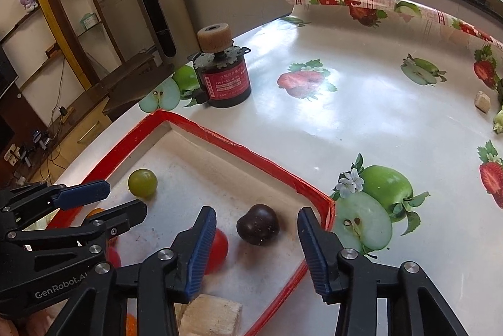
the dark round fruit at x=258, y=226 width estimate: 3 cm
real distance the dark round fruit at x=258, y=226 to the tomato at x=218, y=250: 3 cm
